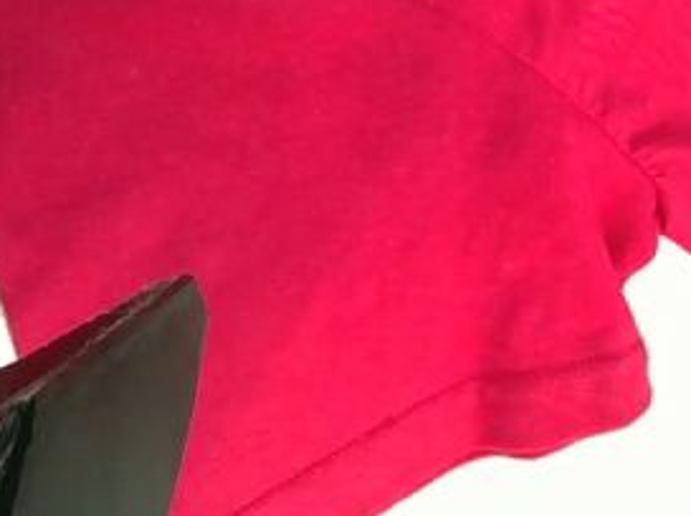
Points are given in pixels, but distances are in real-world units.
Find the distance between the spot at (254, 423) and the spot at (487, 259). Answer in a sentence. Answer: A straight line from the spot at (254, 423) to the spot at (487, 259) would be 7.0 centimetres long.
Let me know the depth of the spot at (689, 150). Answer in a sentence. Answer: From the lens, the spot at (689, 150) is about 27.4 centimetres away.
Let me check the distance from the spot at (687, 403) to the spot at (148, 335). Answer in a sentence. Answer: The distance from the spot at (687, 403) to the spot at (148, 335) is 23.6 centimetres.
Range to the spot at (148, 335)? Answer in a sentence. Answer: The depth of the spot at (148, 335) is 12.9 centimetres.
Is distance camera to the spot at (687, 408) smaller than 20 centimetres? Yes or no? Answer: No.
How far is the spot at (687, 403) beyond the spot at (193, 456) as seen from the camera? Answer in a sentence. Answer: Depth-wise, the spot at (687, 403) exceeds the spot at (193, 456) by 8.3 centimetres.
Tell me the distance between the camera and the spot at (254, 423). Answer in a sentence. Answer: The camera sees the spot at (254, 423) at a depth of 23.9 centimetres.
Give the 3D distance separating the spot at (687, 408) and the spot at (193, 456). Answer in a sentence. Answer: The distance from the spot at (687, 408) to the spot at (193, 456) is 16.9 centimetres.
